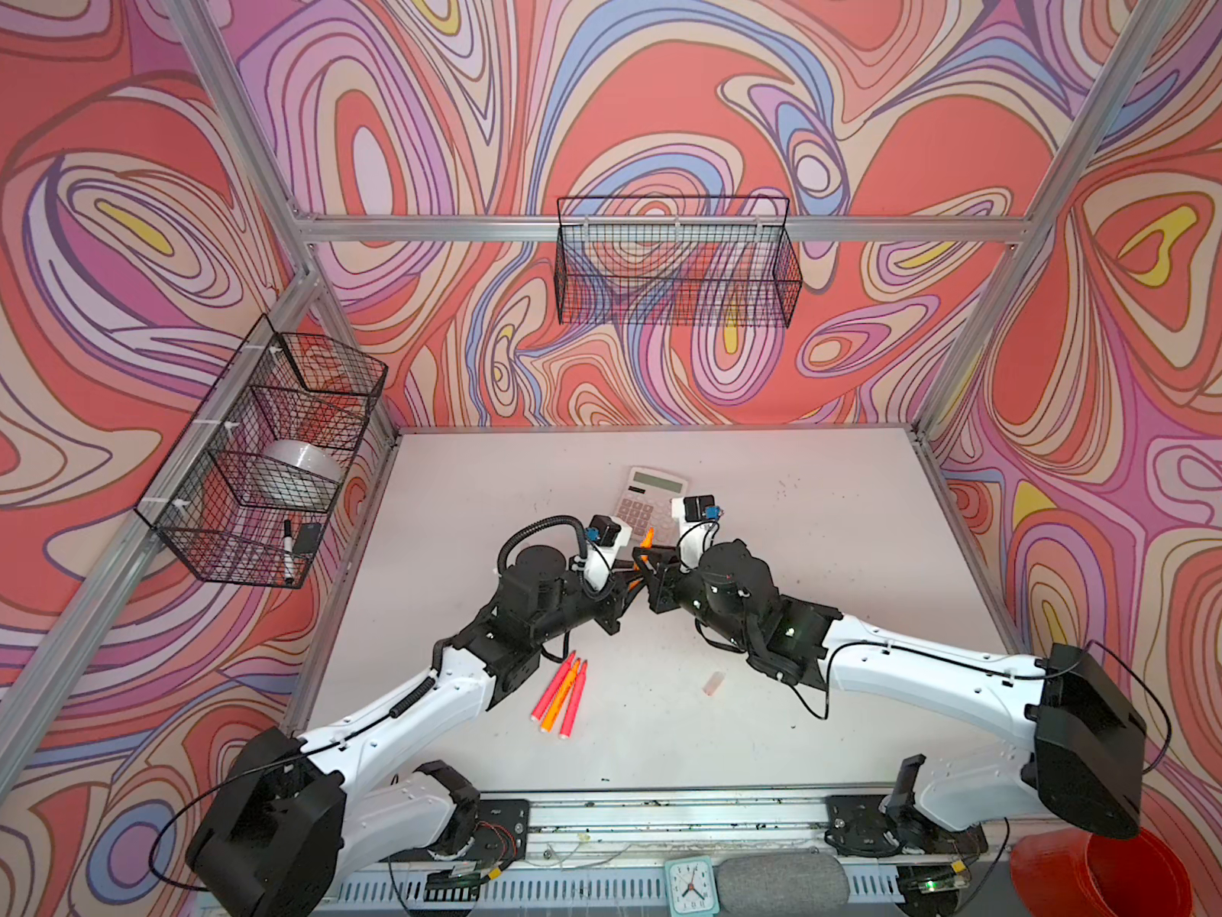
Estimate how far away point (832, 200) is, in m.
0.93
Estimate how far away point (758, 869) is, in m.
0.69
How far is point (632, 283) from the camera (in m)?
1.04
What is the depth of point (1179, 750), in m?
0.69
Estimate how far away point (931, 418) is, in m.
1.25
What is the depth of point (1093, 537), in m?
0.81
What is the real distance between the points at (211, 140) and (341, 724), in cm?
79.5
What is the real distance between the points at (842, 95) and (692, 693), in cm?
92.0
